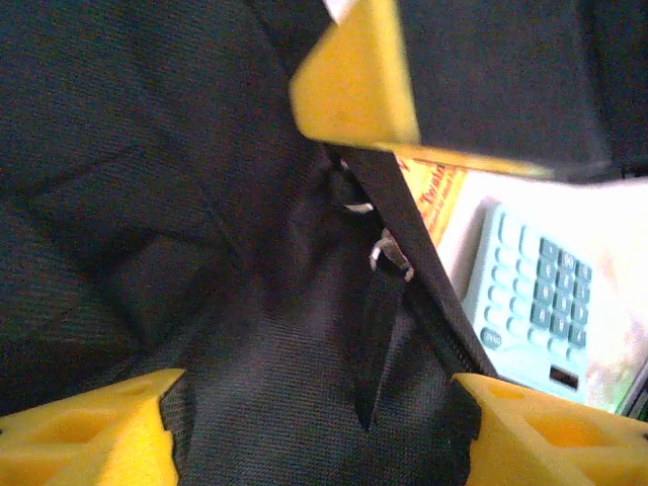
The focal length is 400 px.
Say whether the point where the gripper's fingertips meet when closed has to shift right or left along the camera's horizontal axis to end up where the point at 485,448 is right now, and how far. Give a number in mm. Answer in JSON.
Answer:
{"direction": "right", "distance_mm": 31}

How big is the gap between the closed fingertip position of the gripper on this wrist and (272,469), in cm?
4.2

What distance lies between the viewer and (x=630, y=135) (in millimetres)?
69

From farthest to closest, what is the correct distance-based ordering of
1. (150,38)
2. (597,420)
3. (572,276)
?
(572,276)
(150,38)
(597,420)

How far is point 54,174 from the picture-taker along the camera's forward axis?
0.369ft

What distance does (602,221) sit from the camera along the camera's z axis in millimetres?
343

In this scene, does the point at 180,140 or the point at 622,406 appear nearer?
the point at 180,140

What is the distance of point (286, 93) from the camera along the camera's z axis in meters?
0.127

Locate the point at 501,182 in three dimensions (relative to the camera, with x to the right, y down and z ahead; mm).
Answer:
(137, -47, 294)

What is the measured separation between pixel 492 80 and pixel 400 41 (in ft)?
0.061

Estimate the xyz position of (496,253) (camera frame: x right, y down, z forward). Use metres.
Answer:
(0.120, 0.005, 0.265)

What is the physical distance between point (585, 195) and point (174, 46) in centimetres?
34.7

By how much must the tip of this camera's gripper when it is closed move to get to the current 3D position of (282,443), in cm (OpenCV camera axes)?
(-1.1, 2.5, 2.5)

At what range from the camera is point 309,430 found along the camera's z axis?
0.121m

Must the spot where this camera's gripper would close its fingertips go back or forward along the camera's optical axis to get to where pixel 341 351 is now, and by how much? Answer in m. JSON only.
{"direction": "forward", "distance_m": 0.036}

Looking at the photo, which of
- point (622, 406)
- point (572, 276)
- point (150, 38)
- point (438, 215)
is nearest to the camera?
point (150, 38)

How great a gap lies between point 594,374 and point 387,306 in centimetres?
32.2

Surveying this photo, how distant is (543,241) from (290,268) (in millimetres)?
234

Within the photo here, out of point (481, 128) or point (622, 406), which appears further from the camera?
point (622, 406)

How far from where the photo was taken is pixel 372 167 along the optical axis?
0.104 metres

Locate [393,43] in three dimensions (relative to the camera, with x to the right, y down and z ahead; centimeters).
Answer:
(1.4, -3.9, 7.5)

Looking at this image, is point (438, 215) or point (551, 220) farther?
point (551, 220)

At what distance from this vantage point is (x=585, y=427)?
68 millimetres

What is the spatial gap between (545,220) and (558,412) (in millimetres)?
281

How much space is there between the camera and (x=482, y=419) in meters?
0.076

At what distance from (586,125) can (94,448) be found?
0.313ft

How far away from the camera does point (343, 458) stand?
122mm
